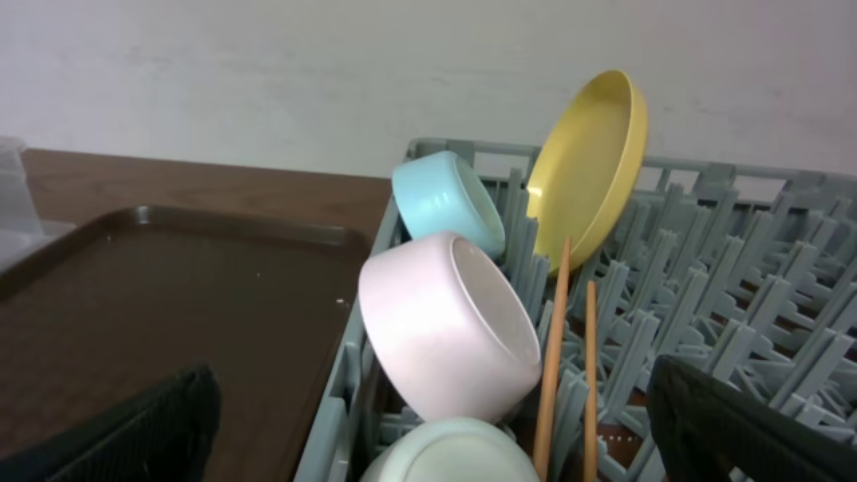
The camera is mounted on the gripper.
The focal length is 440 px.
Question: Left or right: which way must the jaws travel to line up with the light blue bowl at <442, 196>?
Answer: right

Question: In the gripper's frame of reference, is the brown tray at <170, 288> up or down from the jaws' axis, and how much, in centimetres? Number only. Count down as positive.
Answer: 12.5

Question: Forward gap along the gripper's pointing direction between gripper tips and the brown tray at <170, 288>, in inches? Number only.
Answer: 9.9

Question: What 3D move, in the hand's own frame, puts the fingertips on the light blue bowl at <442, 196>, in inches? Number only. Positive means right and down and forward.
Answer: (0.5, 1.3, 9.2)

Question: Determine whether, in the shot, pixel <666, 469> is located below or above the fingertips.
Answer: below

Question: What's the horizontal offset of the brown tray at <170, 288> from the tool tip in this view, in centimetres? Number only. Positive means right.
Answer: -22.4

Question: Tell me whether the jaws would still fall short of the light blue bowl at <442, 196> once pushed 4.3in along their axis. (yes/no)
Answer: yes

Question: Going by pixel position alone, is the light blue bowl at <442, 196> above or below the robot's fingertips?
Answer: above

